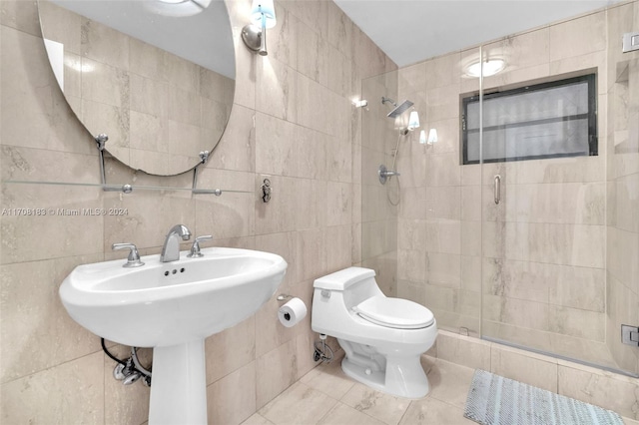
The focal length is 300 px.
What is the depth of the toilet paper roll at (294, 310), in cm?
144.1
